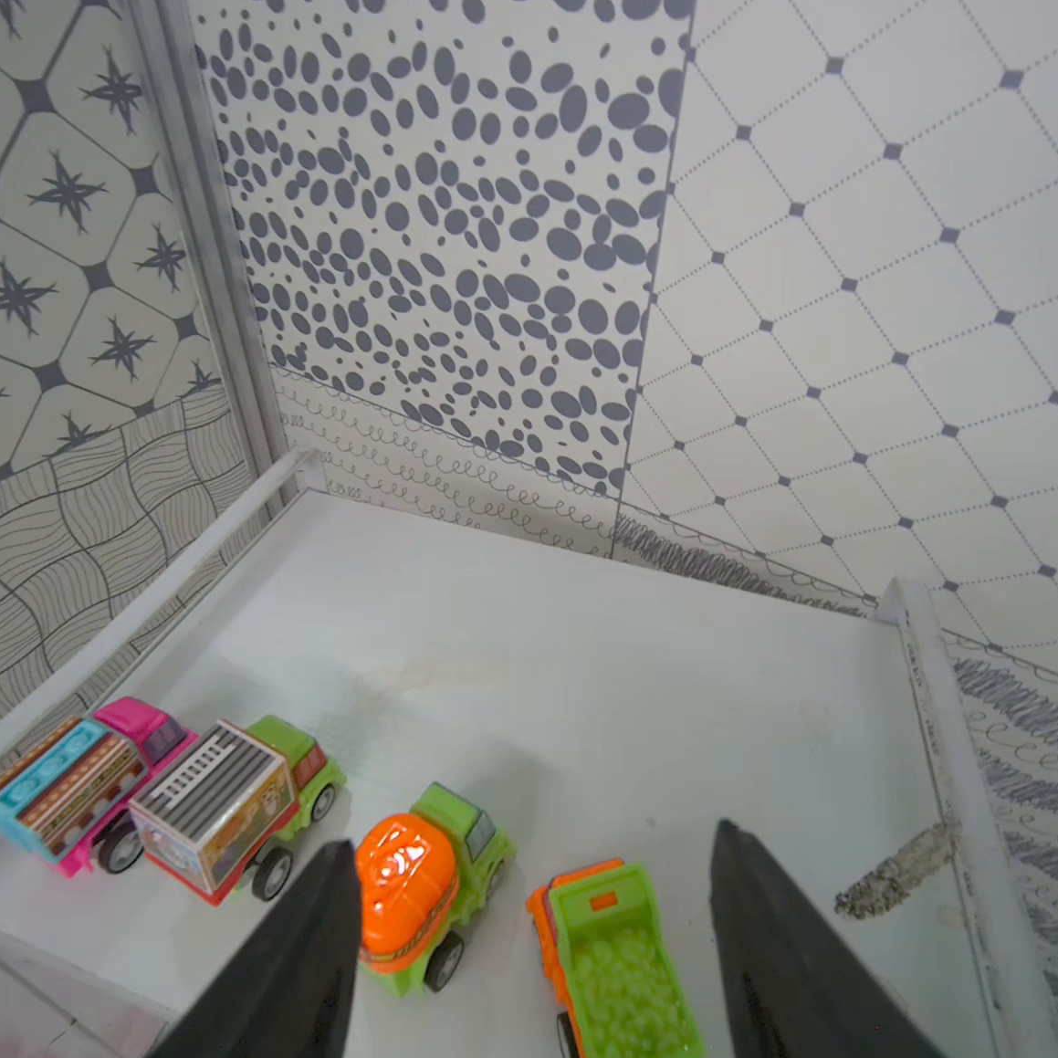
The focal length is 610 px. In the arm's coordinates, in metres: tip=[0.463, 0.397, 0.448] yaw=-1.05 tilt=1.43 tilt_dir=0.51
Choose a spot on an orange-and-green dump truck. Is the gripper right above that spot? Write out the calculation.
Orange-and-green dump truck: at (611, 960)
Spot straight below the gripper: below the picture
Gap right in the picture ≈ 0.022 m
Gap up in the picture ≈ 0.014 m
Picture right, in the arm's axes = (cos(yaw), sin(yaw)) = (cos(-1.05), sin(-1.05)) = (0.498, -0.867)
Picture up, in the arm's axes = (-sin(yaw), cos(yaw)) = (0.867, 0.498)
Move = gap right · picture right + gap up · picture up = 0.022 · (0.498, -0.867) + 0.014 · (0.867, 0.498) = (0.023, -0.012) m
Target = tip + move = (0.463, 0.397) + (0.023, -0.012) = (0.486, 0.385) m
Length of the move = √(0.023² + (-0.012)²) = 0.026 m
Lined up (within 0.02 m)? 0.026 ≥ 0.02, so no
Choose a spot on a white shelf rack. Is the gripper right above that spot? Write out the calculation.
White shelf rack: at (564, 667)
Spot straight below the gripper: below the picture
Gap right in the picture ≈ 0.016 m
Gap up in the picture ≈ 0.118 m
Picture right, in the arm's axes = (cos(yaw), sin(yaw)) = (cos(-1.05), sin(-1.05)) = (0.498, -0.867)
Picture up, in the arm's axes = (-sin(yaw), cos(yaw)) = (0.867, 0.498)
Move = gap right · picture right + gap up · picture up = 0.016 · (0.498, -0.867) + 0.118 · (0.867, 0.498) = (0.110, 0.045) m
Target = tip + move = (0.463, 0.397) + (0.110, 0.045) = (0.573, 0.442) m
Length of the move = √(0.110² + 0.045²) = 0.119 m
Lined up (within 0.02 m)? 0.119 ≥ 0.02, so no
